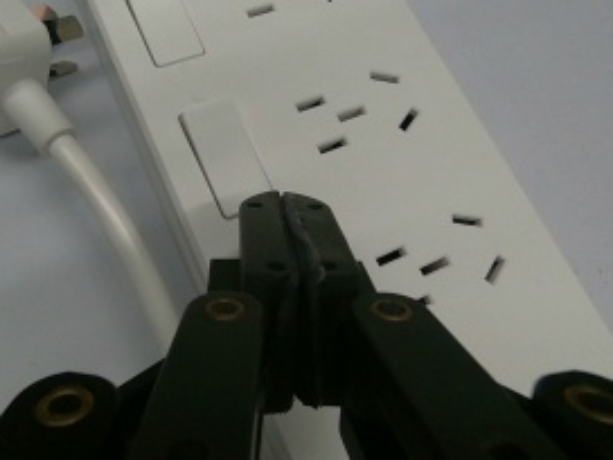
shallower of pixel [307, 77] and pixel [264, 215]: pixel [264, 215]
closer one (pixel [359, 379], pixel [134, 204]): pixel [359, 379]
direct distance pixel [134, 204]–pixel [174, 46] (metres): 0.044
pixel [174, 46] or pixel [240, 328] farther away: pixel [174, 46]
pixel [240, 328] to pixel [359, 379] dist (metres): 0.021
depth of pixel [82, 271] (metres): 0.124
